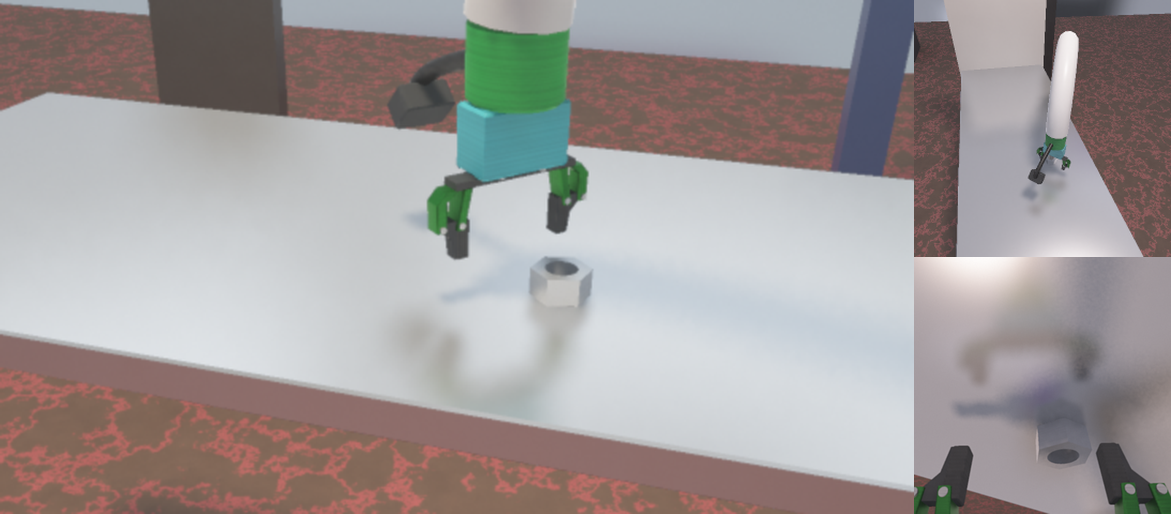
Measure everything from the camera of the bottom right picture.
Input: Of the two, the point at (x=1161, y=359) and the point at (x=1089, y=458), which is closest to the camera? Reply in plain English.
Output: The point at (x=1161, y=359) is nearer the lens.
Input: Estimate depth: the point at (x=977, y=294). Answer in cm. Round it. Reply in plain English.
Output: Looks like 9 centimeters.
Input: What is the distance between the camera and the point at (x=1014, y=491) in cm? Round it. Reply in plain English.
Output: 26 centimeters or so.
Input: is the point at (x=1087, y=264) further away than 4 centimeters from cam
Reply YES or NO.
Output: YES
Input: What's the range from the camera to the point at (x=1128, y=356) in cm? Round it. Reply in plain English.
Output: The camera is 12 centimeters from the point at (x=1128, y=356).
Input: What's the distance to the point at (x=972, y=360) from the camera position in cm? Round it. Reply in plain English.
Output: 11 centimeters.
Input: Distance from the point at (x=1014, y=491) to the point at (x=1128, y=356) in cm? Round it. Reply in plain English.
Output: My estimate is 22 centimeters.
